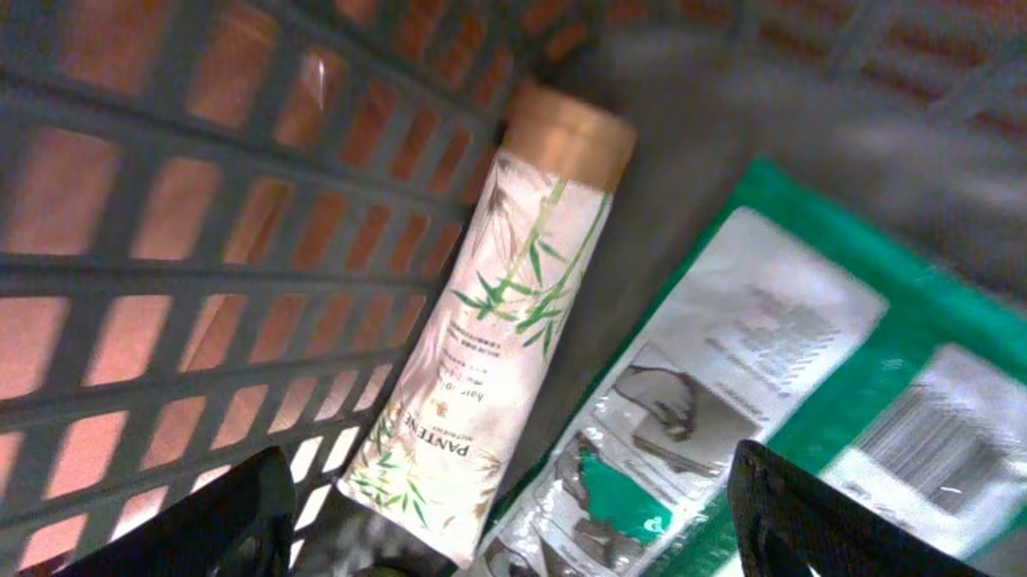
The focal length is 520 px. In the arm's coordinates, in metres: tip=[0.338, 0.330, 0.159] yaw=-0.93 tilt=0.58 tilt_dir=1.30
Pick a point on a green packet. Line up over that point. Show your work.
Green packet: at (814, 347)
Where the gripper would land: (626, 372)
Error right in the image ≈ 0.067 m
Error up in the image ≈ 0.014 m
Image right, in the arm's axes = (cos(yaw), sin(yaw)) = (cos(-0.93), sin(-0.93)) = (0.598, -0.802)
Image up, in the arm's axes = (-sin(yaw), cos(yaw)) = (0.802, 0.598)
Move = error right × image right + error up × image up = 0.067 × (0.598, -0.802) + 0.014 × (0.802, 0.598) = (0.051, -0.045) m
Goal = tip + move = (0.338, 0.330) + (0.051, -0.045) = (0.389, 0.285) m
Length of the move = √(0.051² + (-0.045)²) = 0.068 m
Lined up already (within 0.02 m)? 0.068 ≥ 0.02, so no
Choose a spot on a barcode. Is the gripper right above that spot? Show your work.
Barcode: at (921, 441)
Where the gripper would land: (626, 372)
Error right in the image ≈ 0.099 m
Error up in the image ≈ -0.016 m
Image right, in the arm's axes = (cos(yaw), sin(yaw)) = (cos(-0.93), sin(-0.93)) = (0.598, -0.802)
Image up, in the arm's axes = (-sin(yaw), cos(yaw)) = (0.802, 0.598)
Move = error right × image right + error up × image up = 0.099 × (0.598, -0.802) + (-0.016) × (0.802, 0.598) = (0.046, -0.089) m
Goal = tip + move = (0.338, 0.330) + (0.046, -0.089) = (0.384, 0.241) m
Length of the move = √(0.046² + (-0.089)²) = 0.100 m
Lined up (within 0.02 m)? 0.100 ≥ 0.02, so no
